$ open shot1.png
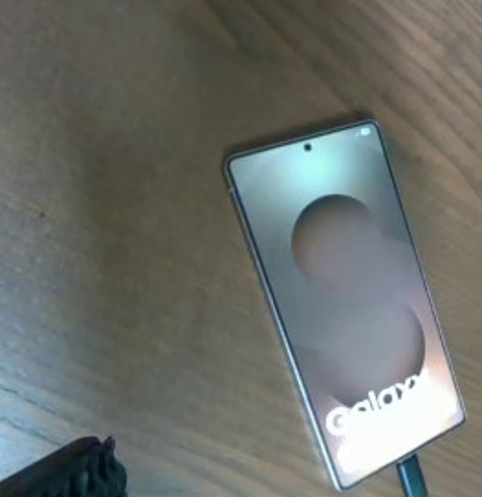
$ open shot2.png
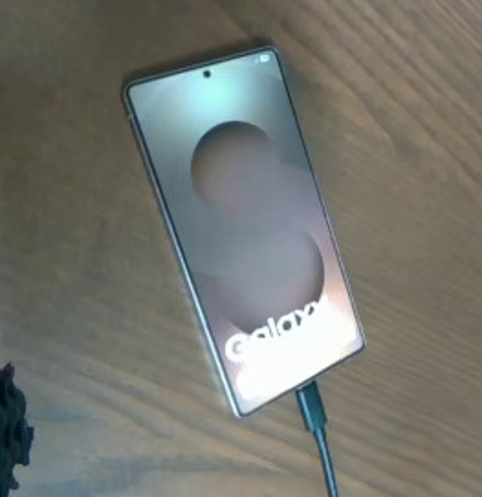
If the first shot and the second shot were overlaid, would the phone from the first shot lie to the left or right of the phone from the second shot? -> right
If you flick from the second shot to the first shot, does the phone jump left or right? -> right
